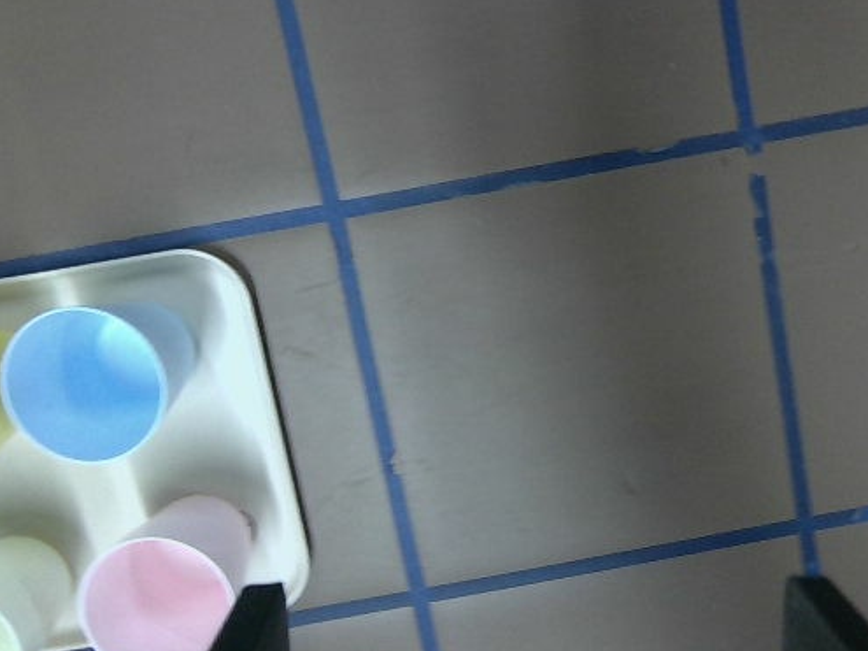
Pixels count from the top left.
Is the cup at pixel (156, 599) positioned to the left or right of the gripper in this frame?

Left

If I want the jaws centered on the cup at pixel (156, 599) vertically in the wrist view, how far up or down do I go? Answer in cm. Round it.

Down 12 cm

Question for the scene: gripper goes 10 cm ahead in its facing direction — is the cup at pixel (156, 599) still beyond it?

Yes

